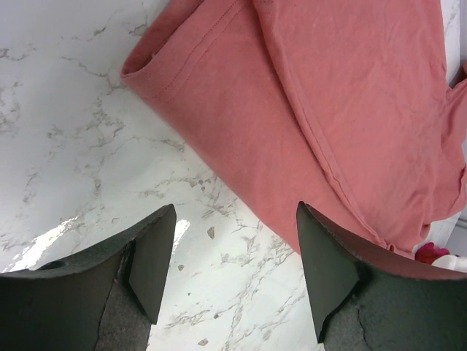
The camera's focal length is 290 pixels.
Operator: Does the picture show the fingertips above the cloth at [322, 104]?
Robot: no
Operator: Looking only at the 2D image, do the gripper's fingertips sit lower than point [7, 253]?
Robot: no
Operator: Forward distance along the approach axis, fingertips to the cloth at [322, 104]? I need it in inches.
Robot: 5.6 in
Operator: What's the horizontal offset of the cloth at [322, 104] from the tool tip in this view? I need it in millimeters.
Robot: right by 81 mm
